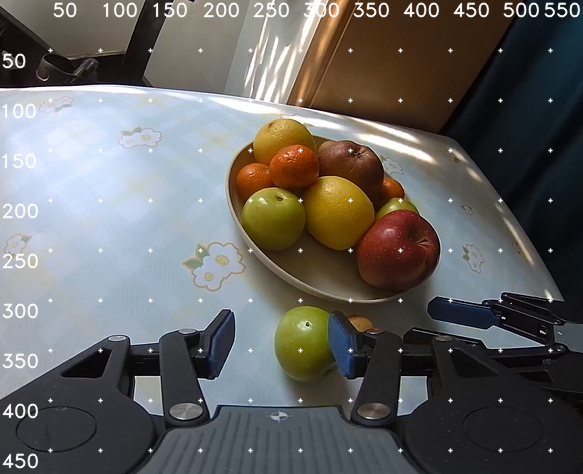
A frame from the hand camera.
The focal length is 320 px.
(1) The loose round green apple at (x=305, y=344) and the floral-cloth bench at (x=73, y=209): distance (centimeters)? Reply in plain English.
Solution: The distance separating the loose round green apple at (x=305, y=344) and the floral-cloth bench at (x=73, y=209) is roughly 20.5 cm.
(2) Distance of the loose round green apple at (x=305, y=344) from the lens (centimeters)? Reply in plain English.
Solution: From the lens, the loose round green apple at (x=305, y=344) is about 17.7 cm away.
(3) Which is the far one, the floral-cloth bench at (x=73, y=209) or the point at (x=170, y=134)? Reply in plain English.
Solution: Of the floral-cloth bench at (x=73, y=209) and the point at (x=170, y=134), the camera is farther from the point at (x=170, y=134).
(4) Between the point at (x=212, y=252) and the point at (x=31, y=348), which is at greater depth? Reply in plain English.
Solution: Ranking the point at (x=212, y=252) and the point at (x=31, y=348) by depth, the farther comes out as the point at (x=212, y=252).
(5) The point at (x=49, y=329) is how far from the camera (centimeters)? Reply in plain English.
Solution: The depth of the point at (x=49, y=329) is 15.5 cm.
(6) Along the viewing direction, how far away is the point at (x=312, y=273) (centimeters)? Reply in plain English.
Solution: Seen from the camera, the point at (x=312, y=273) lies at a depth of 25.1 cm.
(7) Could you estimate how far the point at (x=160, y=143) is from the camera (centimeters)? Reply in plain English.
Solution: Looking through the camera, the point at (x=160, y=143) is about 29.1 cm away.
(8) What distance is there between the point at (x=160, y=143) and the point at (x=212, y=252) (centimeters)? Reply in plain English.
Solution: Taking depth into account, the point at (x=160, y=143) and the point at (x=212, y=252) are 13.7 cm apart.
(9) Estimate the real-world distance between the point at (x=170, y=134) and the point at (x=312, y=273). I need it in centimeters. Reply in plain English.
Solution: Measured point to point, the point at (x=170, y=134) and the point at (x=312, y=273) are 20.3 cm apart.
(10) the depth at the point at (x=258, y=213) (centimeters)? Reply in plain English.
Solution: The camera is separated from the point at (x=258, y=213) by 22.3 cm.
